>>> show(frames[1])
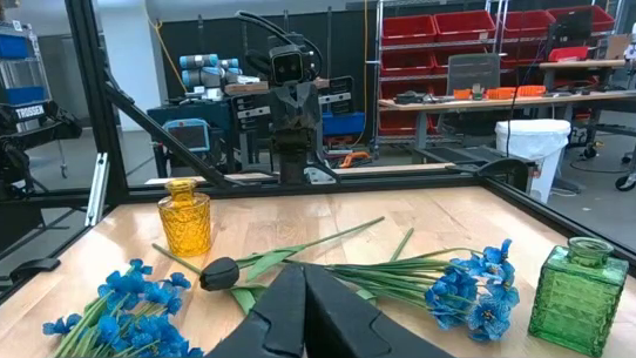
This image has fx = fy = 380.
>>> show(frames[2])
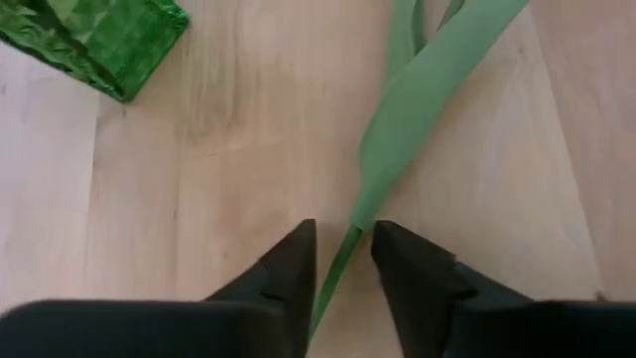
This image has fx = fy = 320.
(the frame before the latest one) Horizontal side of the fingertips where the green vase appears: right
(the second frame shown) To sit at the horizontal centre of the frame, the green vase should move right.
